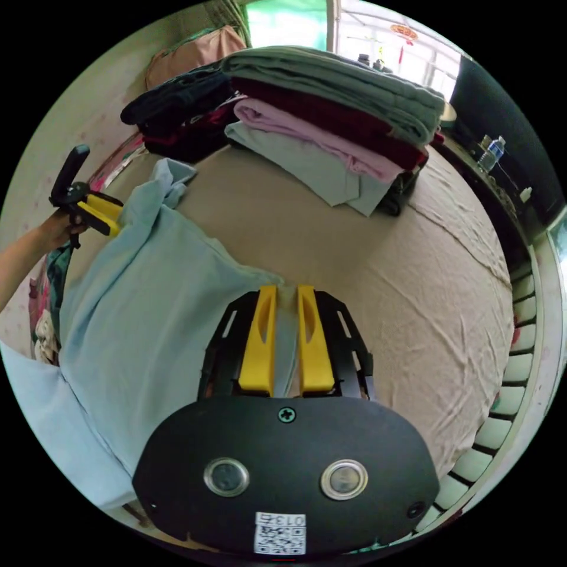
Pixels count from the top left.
the spot at pixel <368, 334> depth estimate: 163 millimetres
the spot at pixel <218, 407> camera distance: 44 millimetres
range to the spot at pixel <276, 194>: 219 millimetres
the spot at pixel <284, 324> observed depth: 164 millimetres
deeper object, the spot at pixel <397, 381> vs the spot at pixel <179, 264>: The spot at pixel <179, 264>
